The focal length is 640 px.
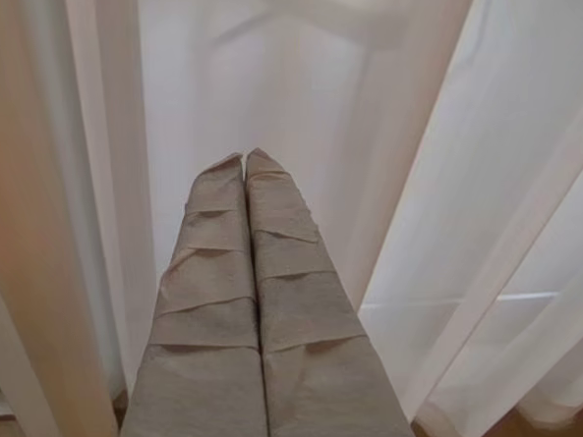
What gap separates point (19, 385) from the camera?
0.755m

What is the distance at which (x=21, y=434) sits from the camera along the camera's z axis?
109.6cm

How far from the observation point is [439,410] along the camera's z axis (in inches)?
46.91

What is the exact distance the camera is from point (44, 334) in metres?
0.711
